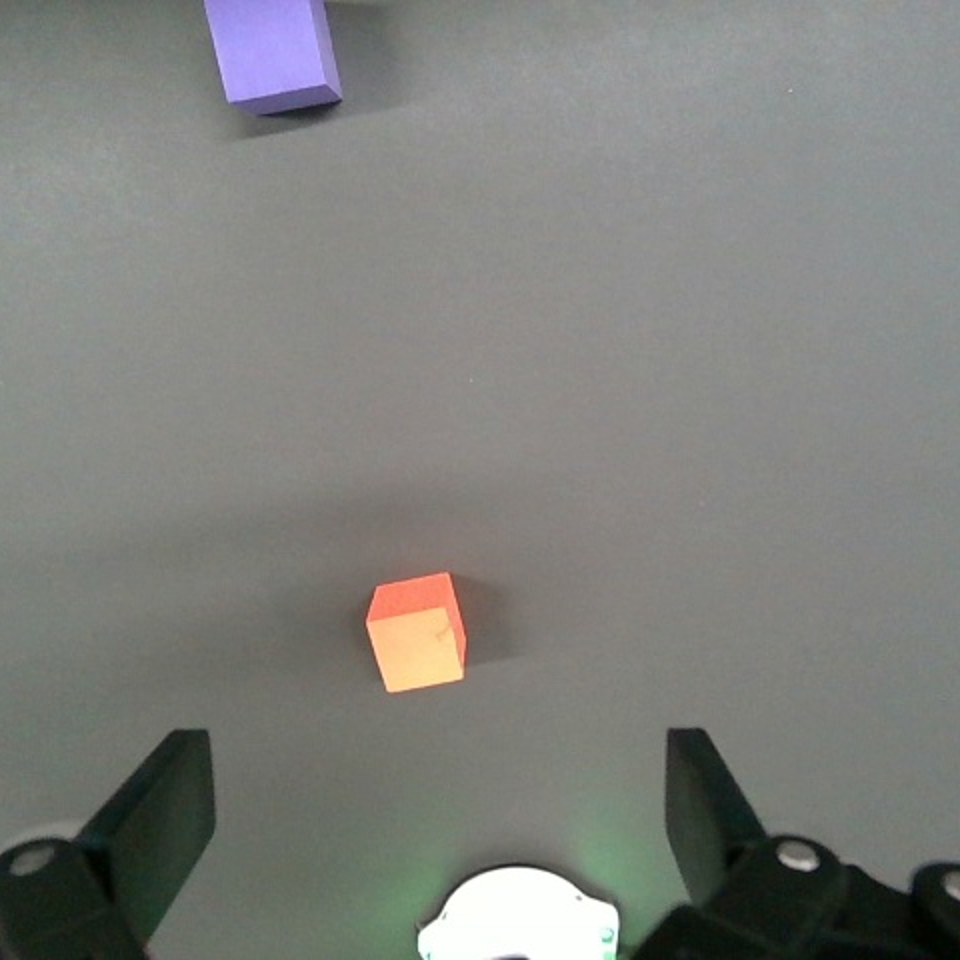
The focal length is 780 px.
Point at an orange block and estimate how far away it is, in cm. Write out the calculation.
Location: (415, 615)
Edge pixels: (405, 580), (427, 684)
Apparent size = sqrt((427 - 405)^2 + (684 - 580)^2) = 106 px
True size ≈ 8.1 cm
Depth = focal length * true size / apparent size = 780 * 8.1 / 106 = 59.6 cm
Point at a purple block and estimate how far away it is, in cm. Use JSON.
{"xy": [277, 61], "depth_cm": 45.0}
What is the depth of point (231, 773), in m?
0.678
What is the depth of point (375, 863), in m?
0.707
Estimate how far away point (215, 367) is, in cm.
56.6
